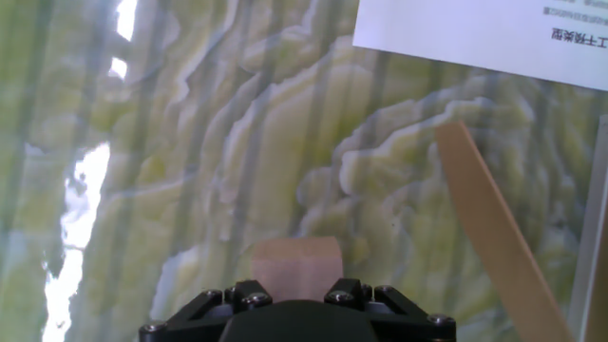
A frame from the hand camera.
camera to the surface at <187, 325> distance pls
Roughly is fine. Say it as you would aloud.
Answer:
one hundred twenty-four millimetres
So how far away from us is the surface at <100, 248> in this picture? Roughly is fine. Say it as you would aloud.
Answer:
three hundred one millimetres
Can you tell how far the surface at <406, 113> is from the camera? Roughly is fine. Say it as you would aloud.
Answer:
three hundred five millimetres
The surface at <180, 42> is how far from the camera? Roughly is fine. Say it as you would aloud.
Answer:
three hundred millimetres
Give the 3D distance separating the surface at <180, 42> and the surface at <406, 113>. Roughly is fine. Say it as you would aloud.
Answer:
one hundred sixty-six millimetres
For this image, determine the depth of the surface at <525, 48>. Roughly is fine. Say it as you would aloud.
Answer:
three hundred six millimetres
